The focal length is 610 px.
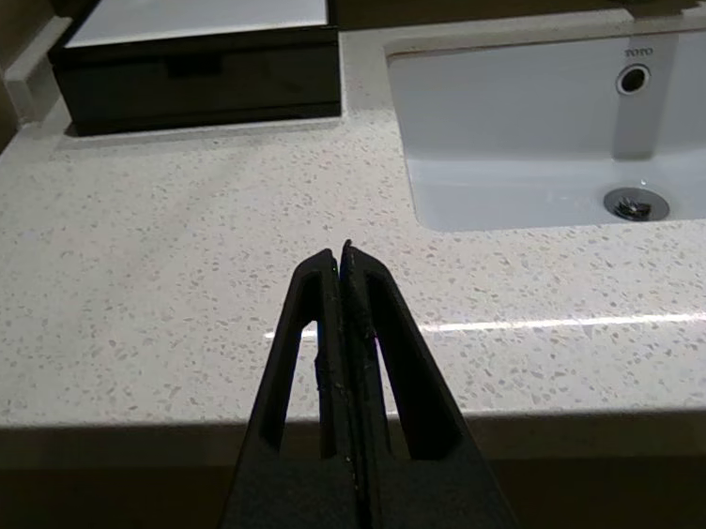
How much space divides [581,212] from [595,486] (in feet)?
1.16

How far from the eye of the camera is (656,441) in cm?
28.6

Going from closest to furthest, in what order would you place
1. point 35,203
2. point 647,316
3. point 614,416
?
point 614,416 → point 647,316 → point 35,203

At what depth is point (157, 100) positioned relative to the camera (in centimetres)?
46.2

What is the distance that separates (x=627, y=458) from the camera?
0.31m

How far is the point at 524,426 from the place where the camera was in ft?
0.91

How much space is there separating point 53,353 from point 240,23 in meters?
0.28

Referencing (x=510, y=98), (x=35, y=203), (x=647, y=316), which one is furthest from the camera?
(x=510, y=98)

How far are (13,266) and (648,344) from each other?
355 mm

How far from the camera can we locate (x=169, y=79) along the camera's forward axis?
0.45 meters

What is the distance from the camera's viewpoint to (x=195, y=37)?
44.1 cm

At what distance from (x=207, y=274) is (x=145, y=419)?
0.332ft

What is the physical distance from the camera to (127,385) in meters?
0.29

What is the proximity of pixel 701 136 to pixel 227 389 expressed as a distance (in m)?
0.59

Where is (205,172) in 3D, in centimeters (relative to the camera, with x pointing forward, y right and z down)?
(42.9, -10.6, -6.5)

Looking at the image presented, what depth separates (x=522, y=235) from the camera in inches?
14.30

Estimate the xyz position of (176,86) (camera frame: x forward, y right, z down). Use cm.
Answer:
(45.7, -13.5, -13.4)

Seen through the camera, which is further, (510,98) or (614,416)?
(510,98)

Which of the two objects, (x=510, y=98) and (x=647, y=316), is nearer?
(x=647, y=316)

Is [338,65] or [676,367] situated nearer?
[676,367]

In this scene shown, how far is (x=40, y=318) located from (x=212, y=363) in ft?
0.36

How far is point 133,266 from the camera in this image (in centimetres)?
35.5

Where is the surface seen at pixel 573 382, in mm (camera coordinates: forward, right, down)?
(283, 98, 54)
